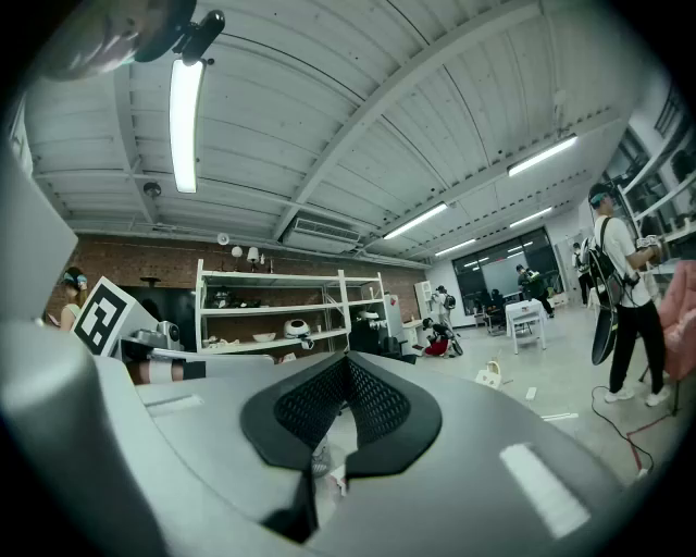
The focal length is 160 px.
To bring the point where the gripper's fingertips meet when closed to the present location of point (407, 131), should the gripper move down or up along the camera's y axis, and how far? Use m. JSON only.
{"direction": "up", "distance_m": 1.507}

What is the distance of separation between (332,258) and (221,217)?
219.0cm

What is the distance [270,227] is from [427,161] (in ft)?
8.56

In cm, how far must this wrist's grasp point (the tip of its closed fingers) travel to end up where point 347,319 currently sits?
244.5

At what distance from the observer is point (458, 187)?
207.7 centimetres

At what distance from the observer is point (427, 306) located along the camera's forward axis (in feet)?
16.37

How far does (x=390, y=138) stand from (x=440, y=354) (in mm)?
3851

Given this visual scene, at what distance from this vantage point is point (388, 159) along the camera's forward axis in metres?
1.69

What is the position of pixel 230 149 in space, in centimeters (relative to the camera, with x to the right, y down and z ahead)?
(-118.2, -121.8, 118.6)

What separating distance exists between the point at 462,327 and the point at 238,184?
680.9 cm

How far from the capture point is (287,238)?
2.47m

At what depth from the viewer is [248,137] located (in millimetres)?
1138

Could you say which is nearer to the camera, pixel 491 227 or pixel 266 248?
pixel 266 248

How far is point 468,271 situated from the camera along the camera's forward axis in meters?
4.97

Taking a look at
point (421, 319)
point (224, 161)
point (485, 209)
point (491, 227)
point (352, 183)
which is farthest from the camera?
point (421, 319)

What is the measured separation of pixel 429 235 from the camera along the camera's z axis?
155.51 inches

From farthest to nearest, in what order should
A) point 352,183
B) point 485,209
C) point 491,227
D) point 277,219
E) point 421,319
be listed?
1. point 421,319
2. point 491,227
3. point 485,209
4. point 277,219
5. point 352,183

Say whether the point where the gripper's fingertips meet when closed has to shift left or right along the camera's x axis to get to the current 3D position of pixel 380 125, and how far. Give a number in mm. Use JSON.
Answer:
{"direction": "right", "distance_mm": 316}

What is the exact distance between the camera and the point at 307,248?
9.689ft

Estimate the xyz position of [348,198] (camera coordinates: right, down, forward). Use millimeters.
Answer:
(0, -1084, 2301)

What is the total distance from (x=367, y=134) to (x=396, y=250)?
367.6cm

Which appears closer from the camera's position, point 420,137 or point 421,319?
point 420,137

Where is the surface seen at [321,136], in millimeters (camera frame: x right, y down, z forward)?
(-264, -1314, 1313)

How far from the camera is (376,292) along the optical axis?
3.48 metres

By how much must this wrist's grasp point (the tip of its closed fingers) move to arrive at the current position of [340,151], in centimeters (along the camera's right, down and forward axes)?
(-6.4, -116.3, 120.8)

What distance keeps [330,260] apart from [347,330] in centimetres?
155.4

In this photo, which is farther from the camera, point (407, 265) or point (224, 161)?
point (407, 265)
